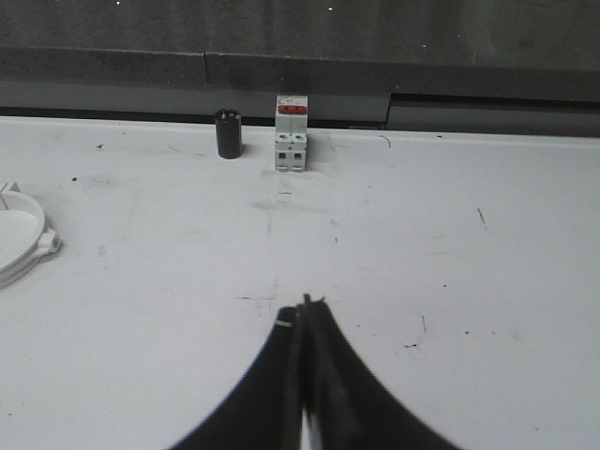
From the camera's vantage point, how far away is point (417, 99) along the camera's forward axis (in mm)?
585

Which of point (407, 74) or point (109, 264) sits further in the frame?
point (407, 74)

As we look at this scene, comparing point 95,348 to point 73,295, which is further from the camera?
point 73,295

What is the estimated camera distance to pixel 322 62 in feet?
1.746

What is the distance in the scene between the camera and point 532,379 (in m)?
0.355

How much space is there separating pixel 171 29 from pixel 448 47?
1.118 ft

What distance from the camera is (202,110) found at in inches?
23.50

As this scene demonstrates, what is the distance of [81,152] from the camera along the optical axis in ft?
1.784

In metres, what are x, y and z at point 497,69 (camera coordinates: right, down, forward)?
(0.229, -0.165, 0.531)

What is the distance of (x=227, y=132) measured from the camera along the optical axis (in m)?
0.522

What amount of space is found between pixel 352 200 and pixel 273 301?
0.519 ft

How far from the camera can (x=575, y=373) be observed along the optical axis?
36.0 cm

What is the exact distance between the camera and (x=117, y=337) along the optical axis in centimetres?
36.8

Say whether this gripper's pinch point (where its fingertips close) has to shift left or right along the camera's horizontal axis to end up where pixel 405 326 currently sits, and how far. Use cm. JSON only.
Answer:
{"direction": "right", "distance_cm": 8.7}

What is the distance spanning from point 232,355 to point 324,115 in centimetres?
35.2

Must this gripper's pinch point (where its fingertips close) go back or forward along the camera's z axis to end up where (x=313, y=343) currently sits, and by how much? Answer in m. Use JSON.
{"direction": "back", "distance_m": 0.025}

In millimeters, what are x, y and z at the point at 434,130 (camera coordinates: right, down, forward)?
(182, -110, 613)

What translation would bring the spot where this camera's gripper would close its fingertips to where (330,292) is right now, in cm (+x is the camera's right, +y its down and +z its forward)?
(2.7, 3.7, 29.2)

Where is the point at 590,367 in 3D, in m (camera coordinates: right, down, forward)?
(0.229, 0.120, 0.364)

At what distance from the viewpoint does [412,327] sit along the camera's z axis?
1.262 feet

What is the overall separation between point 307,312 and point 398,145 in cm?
49.9

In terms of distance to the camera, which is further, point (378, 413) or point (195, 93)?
point (195, 93)

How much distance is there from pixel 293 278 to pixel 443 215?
18.2cm

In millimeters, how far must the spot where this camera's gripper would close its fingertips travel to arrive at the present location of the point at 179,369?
265

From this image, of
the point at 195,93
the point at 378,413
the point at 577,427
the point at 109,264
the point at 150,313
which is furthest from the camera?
the point at 195,93

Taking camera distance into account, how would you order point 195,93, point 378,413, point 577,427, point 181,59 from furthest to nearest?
1. point 195,93
2. point 181,59
3. point 577,427
4. point 378,413
